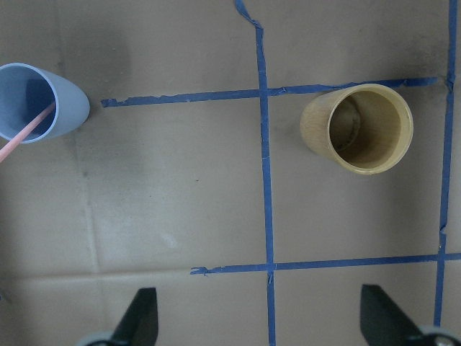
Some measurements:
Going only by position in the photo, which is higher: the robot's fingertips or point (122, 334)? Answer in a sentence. In the photo, the robot's fingertips appear higher than point (122, 334).
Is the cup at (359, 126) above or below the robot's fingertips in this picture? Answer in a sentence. In the picture, the cup at (359, 126) is above the robot's fingertips.
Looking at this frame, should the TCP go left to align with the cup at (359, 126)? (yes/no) No.
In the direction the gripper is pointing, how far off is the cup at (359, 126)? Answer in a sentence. In the gripper's forward direction, the gap from the tips to the cup at (359, 126) measures 26.7cm.
